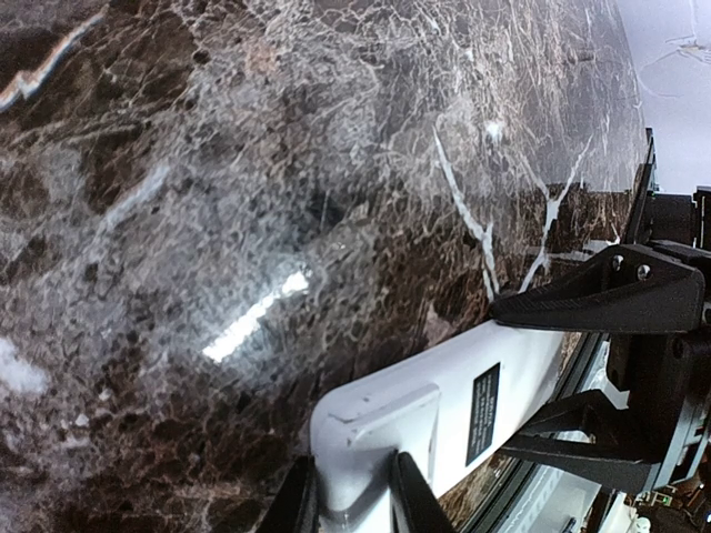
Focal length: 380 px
[request] Depth reading at the point at column 566, row 33 (centimeters)? No need to be exact. Just the number.
[reply] 19
[request] Camera distance of the point at column 521, row 401 (centimeters)? No need to be exact. Just the number.
[reply] 14
[request] Find the depth of the point at column 230, row 283. Use centimeters. No need to be exact. Just the number.
[reply] 8
[request] What distance is the point at column 132, row 287 from the camera at (centimeters)? No need to be exact. Just the number.
[reply] 6
[request] Give the depth of the point at column 299, row 87 relative to the camera. Use centimeters. No need to be exact. Just the number.
[reply] 8
[request] does the point at column 183, row 84 sit further than 10cm away from the lens
(Y/N)
[reply] N
[request] Find the distance between the point at column 407, row 31 and the camera. Use centimeters. No need to be exact. Just the number.
[reply] 10
[request] How far are the point at column 521, row 401 and the point at column 407, row 31 from each other (centimeters)? No need to be exact. Just the number.
[reply] 14
